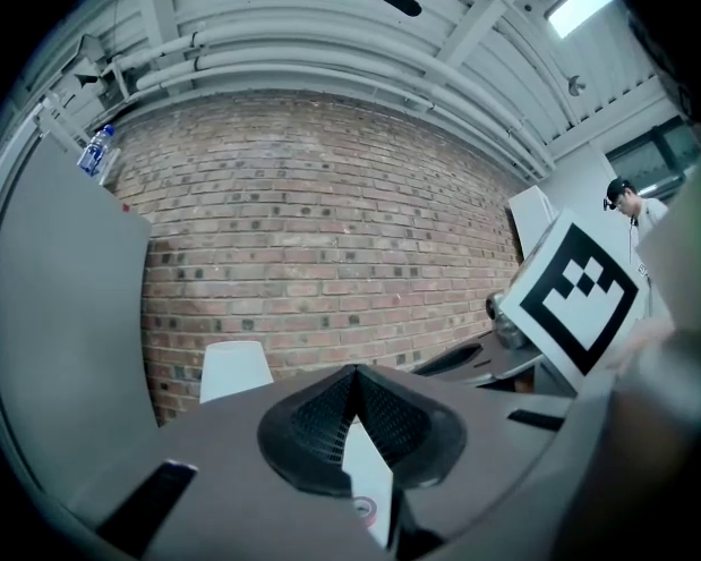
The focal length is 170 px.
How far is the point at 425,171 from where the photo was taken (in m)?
0.83

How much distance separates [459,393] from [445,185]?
1.14m

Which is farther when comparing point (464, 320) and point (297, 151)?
point (464, 320)

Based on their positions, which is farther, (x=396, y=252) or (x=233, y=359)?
(x=396, y=252)

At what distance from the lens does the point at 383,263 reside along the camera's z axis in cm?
66.9

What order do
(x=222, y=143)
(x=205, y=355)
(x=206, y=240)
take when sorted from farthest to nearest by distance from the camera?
(x=222, y=143), (x=206, y=240), (x=205, y=355)

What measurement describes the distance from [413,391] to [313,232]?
61.5 cm

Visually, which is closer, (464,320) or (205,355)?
(205,355)

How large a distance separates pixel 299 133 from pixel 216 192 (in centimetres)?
48.4

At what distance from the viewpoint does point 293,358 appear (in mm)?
530

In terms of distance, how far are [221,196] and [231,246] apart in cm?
22.5

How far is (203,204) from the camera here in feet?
1.68

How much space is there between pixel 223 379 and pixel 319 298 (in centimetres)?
37.0

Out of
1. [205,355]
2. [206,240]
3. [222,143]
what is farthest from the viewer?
[222,143]

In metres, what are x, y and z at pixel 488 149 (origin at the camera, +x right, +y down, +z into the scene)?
(1.364, -1.304, 1.154)

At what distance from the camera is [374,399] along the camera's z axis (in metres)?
0.08

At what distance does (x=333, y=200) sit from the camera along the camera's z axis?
0.65 meters

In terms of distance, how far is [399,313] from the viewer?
2.149ft

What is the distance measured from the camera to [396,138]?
0.83 metres

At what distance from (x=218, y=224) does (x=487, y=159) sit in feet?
6.98

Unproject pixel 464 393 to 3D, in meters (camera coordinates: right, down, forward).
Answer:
(0.048, 0.048, 0.056)

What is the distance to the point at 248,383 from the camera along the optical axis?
1.096ft

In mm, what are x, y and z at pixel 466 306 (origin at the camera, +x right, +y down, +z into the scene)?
(578, 132, 758)
